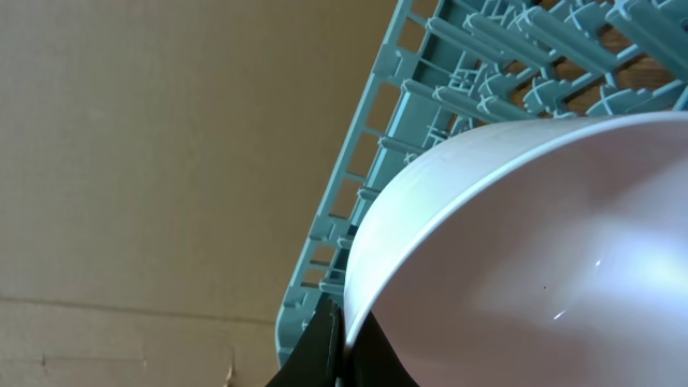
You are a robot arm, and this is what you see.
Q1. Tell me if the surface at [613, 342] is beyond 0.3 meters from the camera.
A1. No

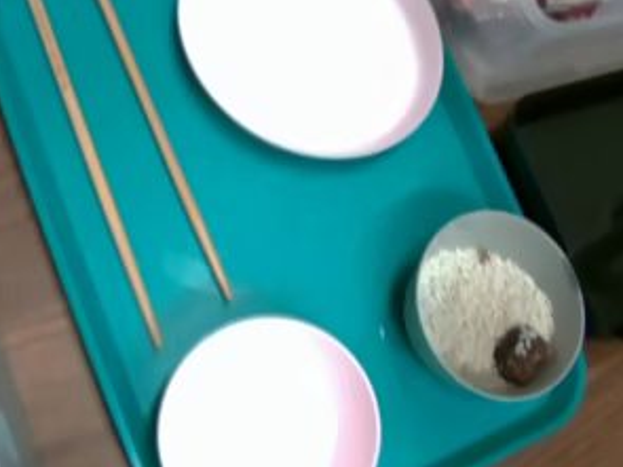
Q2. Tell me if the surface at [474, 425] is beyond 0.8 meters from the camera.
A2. No

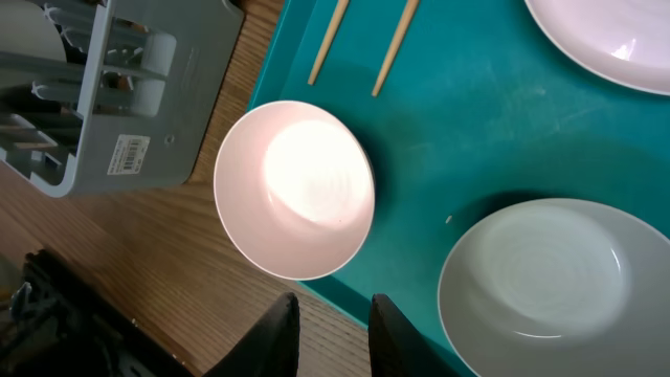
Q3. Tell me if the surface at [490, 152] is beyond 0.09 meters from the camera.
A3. Yes

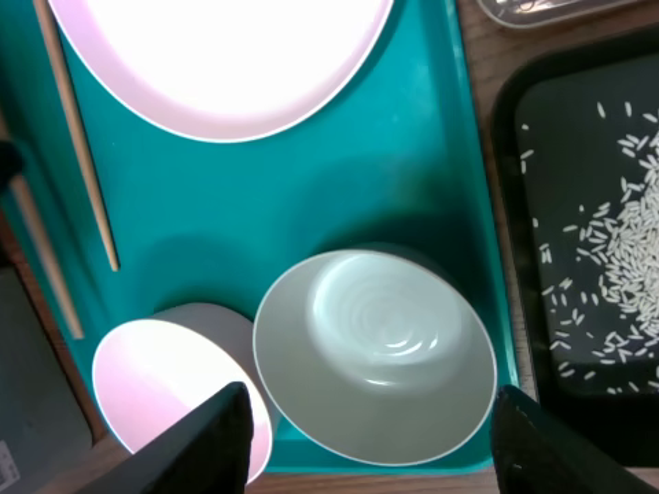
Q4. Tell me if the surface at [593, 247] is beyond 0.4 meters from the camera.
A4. No

